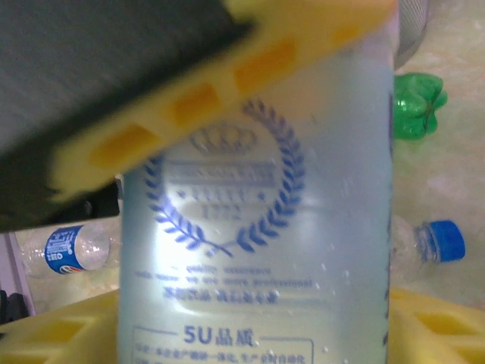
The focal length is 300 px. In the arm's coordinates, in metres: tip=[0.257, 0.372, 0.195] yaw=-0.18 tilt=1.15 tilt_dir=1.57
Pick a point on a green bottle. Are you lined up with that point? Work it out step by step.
Green bottle: pixel (419, 105)
Going straight down, the gripper lands at: (249, 298)
Error right in the image ~ 0.117 m
Error up in the image ~ 0.181 m
Image right, in the arm's axes = (cos(yaw), sin(yaw)) = (cos(-0.18), sin(-0.18)) = (0.984, -0.179)
Image up, in the arm's axes = (-sin(yaw), cos(yaw)) = (0.179, 0.984)
Move = error right * image right + error up * image up = 0.117 * (0.984, -0.179) + 0.181 * (0.179, 0.984) = (0.148, 0.157) m
New position = tip + move = (0.257, 0.372) + (0.148, 0.157) = (0.405, 0.529) m
Length of the move = sqrt(0.148**2 + 0.157**2) = 0.216 m
Lined up (within 0.02 m)? 0.216 >= 0.02, so no
